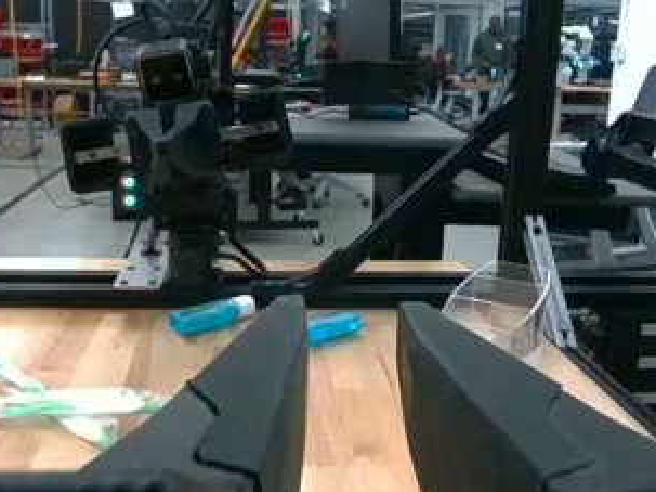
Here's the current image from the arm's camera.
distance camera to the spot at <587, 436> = 0.07 metres
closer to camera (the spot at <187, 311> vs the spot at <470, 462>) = the spot at <470, 462>
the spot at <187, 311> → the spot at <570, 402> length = 0.59 metres
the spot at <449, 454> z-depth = 0.08 metres
